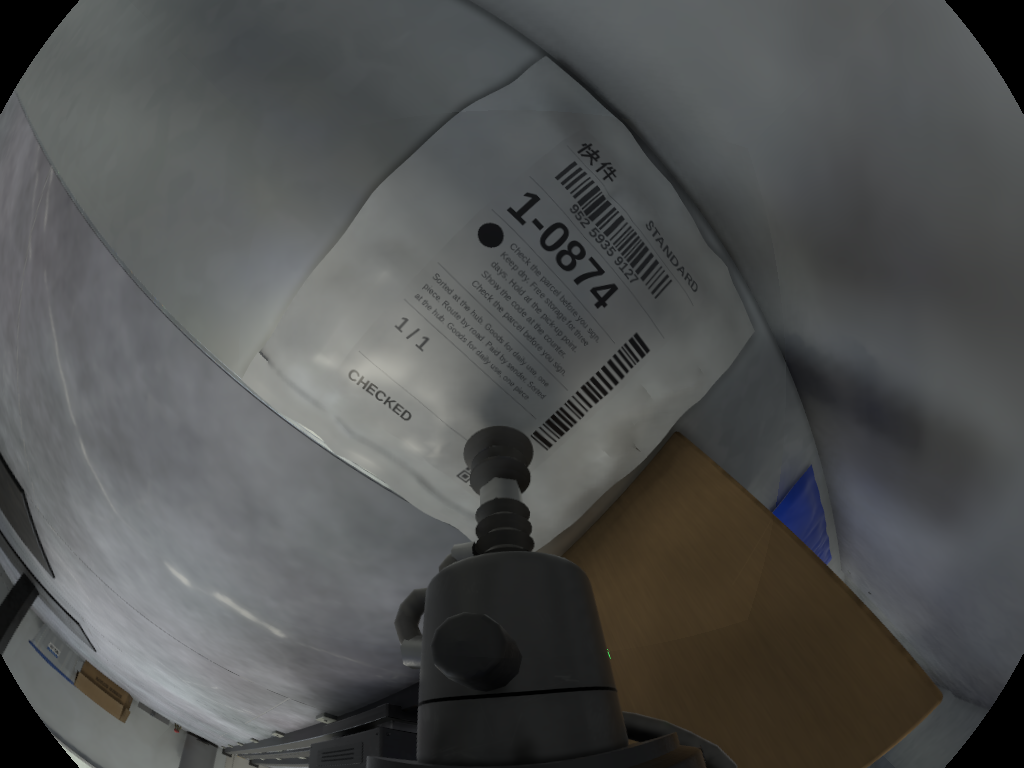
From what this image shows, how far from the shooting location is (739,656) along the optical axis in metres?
0.081

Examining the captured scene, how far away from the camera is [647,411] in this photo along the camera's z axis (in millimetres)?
160

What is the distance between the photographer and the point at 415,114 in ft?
0.354

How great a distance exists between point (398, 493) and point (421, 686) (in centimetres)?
11.7

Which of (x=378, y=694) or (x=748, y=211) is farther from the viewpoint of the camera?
(x=378, y=694)

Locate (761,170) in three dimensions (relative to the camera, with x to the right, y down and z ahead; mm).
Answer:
(89, -76, 85)

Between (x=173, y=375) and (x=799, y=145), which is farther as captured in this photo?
(x=173, y=375)

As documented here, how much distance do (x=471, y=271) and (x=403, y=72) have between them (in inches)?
3.80

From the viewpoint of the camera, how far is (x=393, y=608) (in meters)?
0.280

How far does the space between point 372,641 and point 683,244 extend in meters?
0.457

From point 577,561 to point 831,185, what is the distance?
0.215 metres

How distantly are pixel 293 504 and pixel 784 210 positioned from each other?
342mm

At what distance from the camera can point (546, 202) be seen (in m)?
0.118

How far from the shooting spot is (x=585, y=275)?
130 millimetres

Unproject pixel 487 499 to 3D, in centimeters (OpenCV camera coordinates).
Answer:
(-0.7, 3.4, 9.8)

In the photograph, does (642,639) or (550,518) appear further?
(550,518)

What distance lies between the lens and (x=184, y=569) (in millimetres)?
230

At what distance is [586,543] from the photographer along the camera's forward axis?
0.188 metres

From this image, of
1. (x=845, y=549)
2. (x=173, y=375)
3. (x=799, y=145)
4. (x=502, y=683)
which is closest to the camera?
(x=502, y=683)

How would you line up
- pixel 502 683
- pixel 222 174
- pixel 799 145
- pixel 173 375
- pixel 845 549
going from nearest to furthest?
pixel 502 683 < pixel 799 145 < pixel 222 174 < pixel 173 375 < pixel 845 549

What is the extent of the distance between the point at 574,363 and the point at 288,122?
6.49 inches

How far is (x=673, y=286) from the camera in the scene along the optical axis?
0.452ft

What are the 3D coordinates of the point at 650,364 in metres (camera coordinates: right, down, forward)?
(0.062, -0.009, 0.149)
